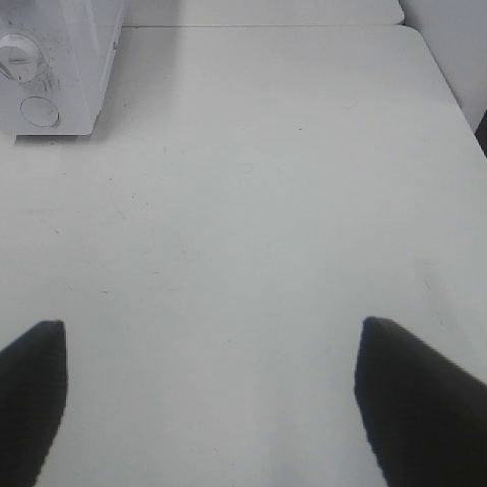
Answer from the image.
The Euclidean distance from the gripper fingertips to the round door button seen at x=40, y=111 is 17.0 inches.
